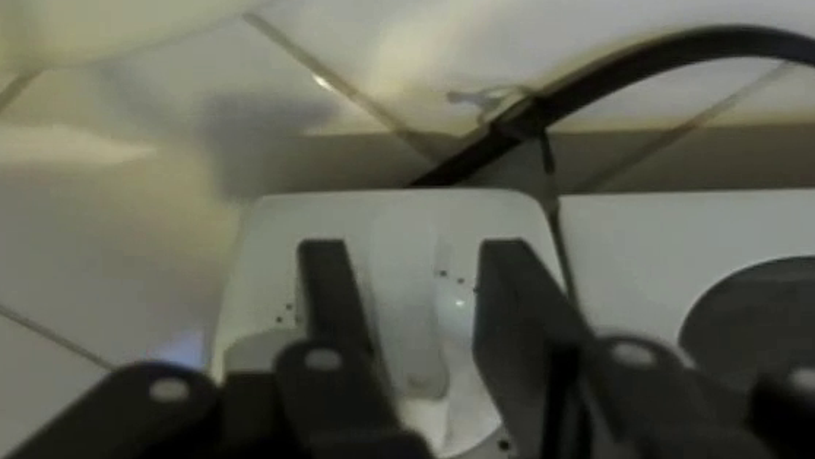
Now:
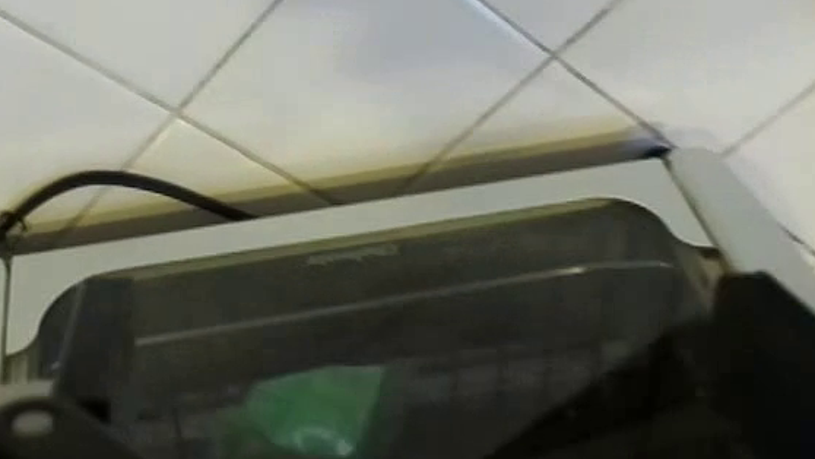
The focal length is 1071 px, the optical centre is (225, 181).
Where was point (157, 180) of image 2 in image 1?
out of view
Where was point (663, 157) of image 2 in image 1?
out of view
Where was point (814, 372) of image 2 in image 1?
on the gripper
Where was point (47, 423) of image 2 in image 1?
on the gripper
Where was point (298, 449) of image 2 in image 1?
out of view
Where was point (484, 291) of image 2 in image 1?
out of view
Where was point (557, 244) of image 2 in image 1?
out of view
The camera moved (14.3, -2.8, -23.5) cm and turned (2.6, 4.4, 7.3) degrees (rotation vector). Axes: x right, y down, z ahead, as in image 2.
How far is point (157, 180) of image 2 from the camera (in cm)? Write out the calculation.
Same point in image 1: out of view, so can't triangulate
Estimated depth ≈ 46.1 cm
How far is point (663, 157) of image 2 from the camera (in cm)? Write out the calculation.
Same point in image 1: out of view, so can't triangulate
Estimated depth ≈ 46.4 cm
